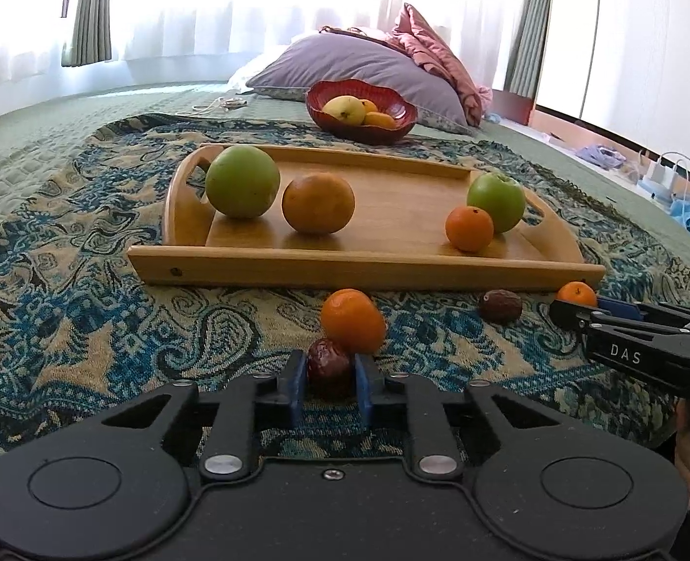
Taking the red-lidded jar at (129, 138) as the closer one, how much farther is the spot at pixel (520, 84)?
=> No red-lidded jar visible
how far away is the spot at pixel (313, 39) from the camera in this shot
=> 1013 mm
Are the camera and the spot at pixel (257, 173) separated by more than 400 mm? Yes or no?
=> No
